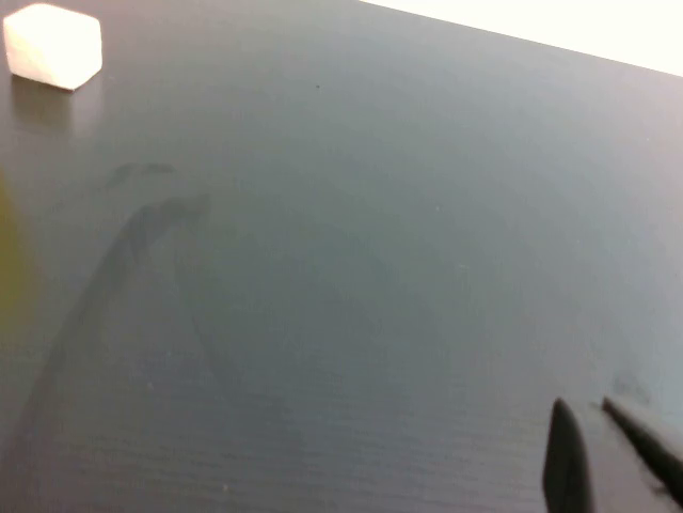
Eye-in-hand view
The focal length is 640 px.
From where the camera stands, is the spot at [658, 98] or the spot at [82, 384] closer?
A: the spot at [82, 384] B: the spot at [658, 98]
=> A
Need depth of the spot at [234, 110] from the camera.
A: 154.5 cm B: 29.4 cm C: 88.9 cm D: 51.1 cm
=> B
Find the distance between the spot at [256, 124] and the camera.
A: 29.0 cm B: 16.4 cm C: 9.3 cm D: 51.2 cm
=> A
Could you check which is nearer to the camera, the spot at [494, 336] or the spot at [47, 373]?
A: the spot at [47, 373] B: the spot at [494, 336]
=> A
Estimate the distance between the camera and the spot at [158, 414].
A: 17.4 cm B: 43.7 cm C: 27.6 cm D: 69.3 cm
=> A
distance the spot at [256, 124] and the spot at [234, 110]
Answer in cm.
=> 1.3 cm
